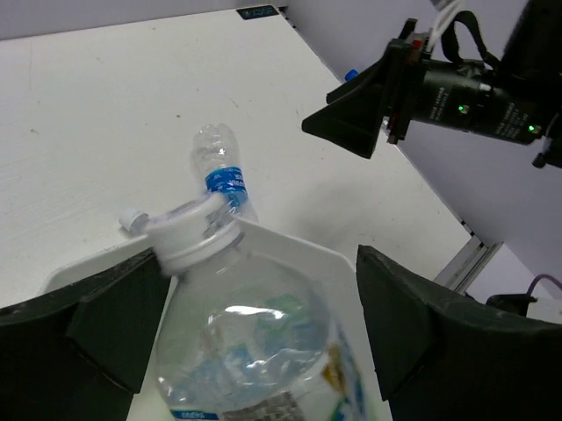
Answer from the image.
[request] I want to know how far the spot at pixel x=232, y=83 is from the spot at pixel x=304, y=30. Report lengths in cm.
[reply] 34.8 cm.
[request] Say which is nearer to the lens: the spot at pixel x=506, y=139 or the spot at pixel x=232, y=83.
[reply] The spot at pixel x=506, y=139.
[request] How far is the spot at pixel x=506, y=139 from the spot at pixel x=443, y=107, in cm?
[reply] 6.5 cm.
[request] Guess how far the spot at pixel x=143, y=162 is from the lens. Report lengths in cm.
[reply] 51.2 cm.
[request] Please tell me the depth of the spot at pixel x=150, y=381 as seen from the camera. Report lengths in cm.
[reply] 35.8 cm.
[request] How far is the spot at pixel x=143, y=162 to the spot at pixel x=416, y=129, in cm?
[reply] 58.4 cm.
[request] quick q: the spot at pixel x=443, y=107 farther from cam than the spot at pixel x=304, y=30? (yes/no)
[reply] No.
